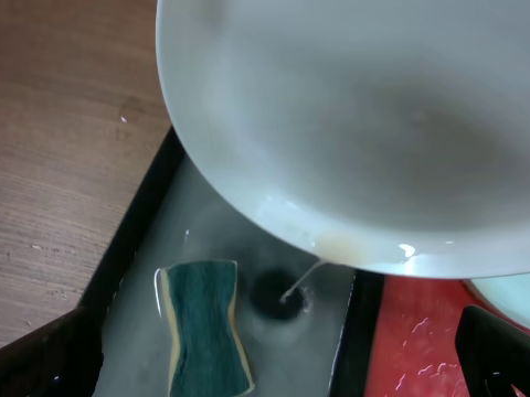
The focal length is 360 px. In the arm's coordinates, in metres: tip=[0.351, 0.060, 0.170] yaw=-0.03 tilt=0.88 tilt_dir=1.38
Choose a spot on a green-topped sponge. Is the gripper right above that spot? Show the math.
Green-topped sponge: at (210, 374)
Going straight down, the gripper lands at: (231, 341)
Gap right in the picture ~ -0.011 m
Gap up in the picture ~ -0.019 m
Picture right, in the arm's axes = (cos(yaw), sin(yaw)) = (cos(-0.03), sin(-0.03)) = (1.000, -0.030)
Picture up, in the arm's axes = (-sin(yaw), cos(yaw)) = (0.030, 1.000)
Move = gap right * picture right + gap up * picture up = -0.011 * (1.000, -0.030) + (-0.019) * (0.030, 1.000) = (-0.012, -0.019) m
New position = tip + move = (0.351, 0.060) + (-0.012, -0.019) = (0.339, 0.041) m
Length of the move = sqrt((-0.012)**2 + (-0.019)**2) = 0.022 m
Lined up (within 0.02 m)? 0.022 >= 0.02, so no
